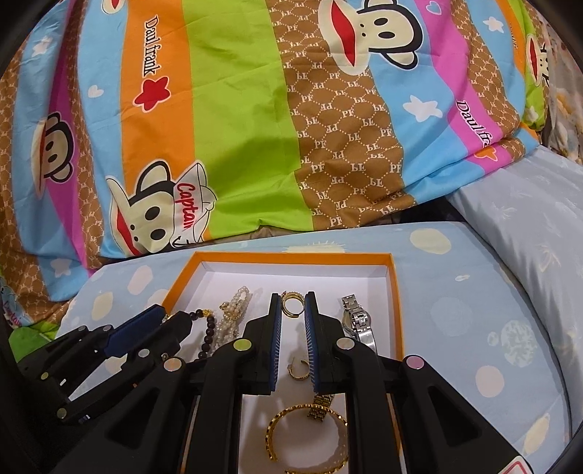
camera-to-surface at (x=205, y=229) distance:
31.1 cm
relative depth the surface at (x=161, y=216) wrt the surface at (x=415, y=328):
15.9 cm
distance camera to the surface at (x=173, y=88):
27.5 cm
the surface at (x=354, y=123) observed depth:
28.1 cm
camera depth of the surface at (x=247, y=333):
8.9 cm
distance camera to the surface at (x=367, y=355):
6.9 cm
